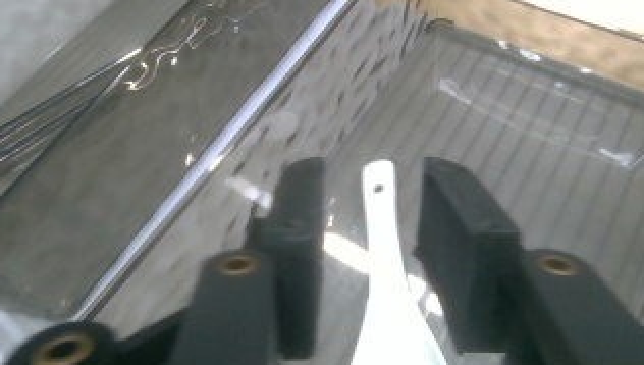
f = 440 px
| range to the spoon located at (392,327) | 7.0 in |
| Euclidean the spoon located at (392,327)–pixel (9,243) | 5.9 in |
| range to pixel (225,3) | 8.0 in |
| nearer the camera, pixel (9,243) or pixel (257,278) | pixel (257,278) |
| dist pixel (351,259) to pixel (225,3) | 5.2 in |
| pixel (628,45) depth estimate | 8.2 in |
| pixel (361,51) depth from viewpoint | 8.2 in |
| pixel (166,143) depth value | 8.5 in |
